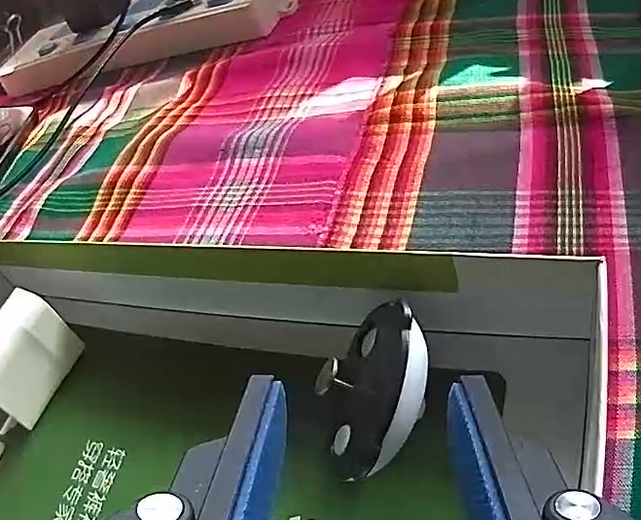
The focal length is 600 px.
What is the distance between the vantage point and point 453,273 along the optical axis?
0.150 meters

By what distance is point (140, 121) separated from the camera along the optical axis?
1.072ft

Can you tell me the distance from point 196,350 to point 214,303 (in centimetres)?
1.9

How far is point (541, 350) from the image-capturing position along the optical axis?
0.155 meters

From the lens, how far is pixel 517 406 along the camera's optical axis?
0.149 metres

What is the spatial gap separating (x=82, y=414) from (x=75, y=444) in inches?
0.47

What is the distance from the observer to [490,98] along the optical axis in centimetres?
24.3

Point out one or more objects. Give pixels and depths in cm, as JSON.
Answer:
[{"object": "black-and-white round disc", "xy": [377, 390], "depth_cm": 13.9}]

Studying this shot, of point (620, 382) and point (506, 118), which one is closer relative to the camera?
point (620, 382)

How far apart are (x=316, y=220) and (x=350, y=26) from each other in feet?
0.539

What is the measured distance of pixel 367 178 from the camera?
0.235 meters

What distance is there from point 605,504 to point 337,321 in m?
0.108

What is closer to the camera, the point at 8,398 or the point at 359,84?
the point at 8,398

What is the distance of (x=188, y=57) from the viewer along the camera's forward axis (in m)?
0.375

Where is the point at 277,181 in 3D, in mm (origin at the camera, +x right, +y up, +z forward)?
(-18, 33, 251)

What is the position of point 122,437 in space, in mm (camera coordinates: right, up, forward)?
(-65, -58, 183)

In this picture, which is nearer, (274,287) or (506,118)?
(274,287)

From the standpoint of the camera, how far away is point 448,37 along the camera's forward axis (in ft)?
0.970
